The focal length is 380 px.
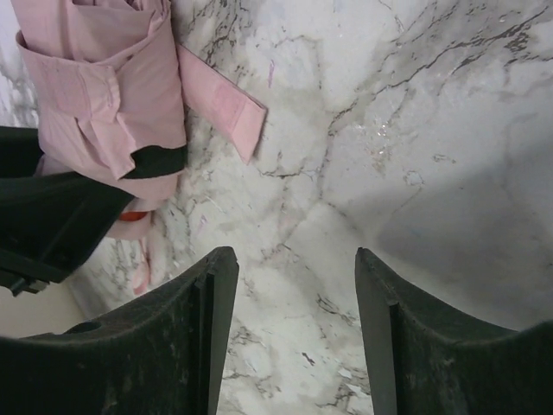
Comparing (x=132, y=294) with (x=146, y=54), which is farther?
(x=132, y=294)

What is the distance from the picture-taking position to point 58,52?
17.4 centimetres

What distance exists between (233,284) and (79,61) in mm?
122

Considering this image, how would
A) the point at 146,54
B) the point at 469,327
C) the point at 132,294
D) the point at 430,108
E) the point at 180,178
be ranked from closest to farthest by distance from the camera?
the point at 469,327 → the point at 430,108 → the point at 146,54 → the point at 180,178 → the point at 132,294

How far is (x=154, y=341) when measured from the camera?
7.3cm

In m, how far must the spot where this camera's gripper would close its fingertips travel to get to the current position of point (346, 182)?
0.037

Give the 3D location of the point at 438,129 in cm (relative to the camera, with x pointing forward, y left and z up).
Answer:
(11.9, -5.3, 2.6)

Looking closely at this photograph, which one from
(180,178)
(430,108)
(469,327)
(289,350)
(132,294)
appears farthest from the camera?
(132,294)

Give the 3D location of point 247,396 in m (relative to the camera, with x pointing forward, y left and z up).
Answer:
(0.289, 0.022, -0.145)

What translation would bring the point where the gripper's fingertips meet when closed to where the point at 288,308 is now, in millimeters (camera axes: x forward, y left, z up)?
(63, 1, -37)

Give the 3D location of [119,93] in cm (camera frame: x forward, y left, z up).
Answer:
(18.3, 7.3, 5.4)

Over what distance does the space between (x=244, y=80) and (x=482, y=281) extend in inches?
5.16

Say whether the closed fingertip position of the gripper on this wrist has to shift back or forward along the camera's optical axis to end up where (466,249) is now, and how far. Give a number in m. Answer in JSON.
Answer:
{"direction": "back", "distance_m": 0.024}

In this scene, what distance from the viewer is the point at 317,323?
19.8 cm

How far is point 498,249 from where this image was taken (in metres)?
0.117

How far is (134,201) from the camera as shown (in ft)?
0.828

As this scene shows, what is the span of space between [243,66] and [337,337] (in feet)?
0.461

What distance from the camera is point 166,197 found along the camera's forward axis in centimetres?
24.0

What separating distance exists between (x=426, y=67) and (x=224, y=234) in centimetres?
15.4

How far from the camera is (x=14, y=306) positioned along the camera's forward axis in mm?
425

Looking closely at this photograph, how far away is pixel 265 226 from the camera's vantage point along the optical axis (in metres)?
0.201

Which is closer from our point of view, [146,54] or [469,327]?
[469,327]

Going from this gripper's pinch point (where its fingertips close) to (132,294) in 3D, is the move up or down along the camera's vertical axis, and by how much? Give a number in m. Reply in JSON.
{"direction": "down", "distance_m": 0.069}

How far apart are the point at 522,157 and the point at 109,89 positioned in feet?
0.567

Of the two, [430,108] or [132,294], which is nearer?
[430,108]

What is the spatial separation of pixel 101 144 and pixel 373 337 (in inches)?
6.39

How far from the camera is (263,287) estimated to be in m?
0.223
